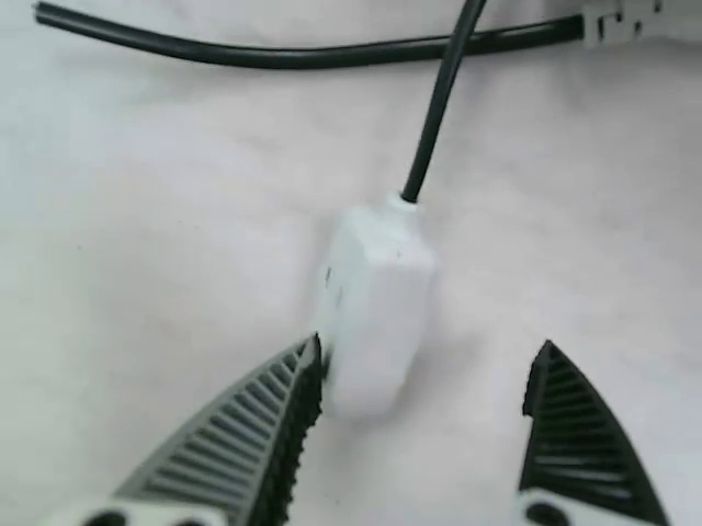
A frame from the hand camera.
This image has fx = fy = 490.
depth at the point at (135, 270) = 6.4 inches
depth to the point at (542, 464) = 3.4 inches
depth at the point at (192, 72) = 5.5 inches
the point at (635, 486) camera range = 3.1 inches
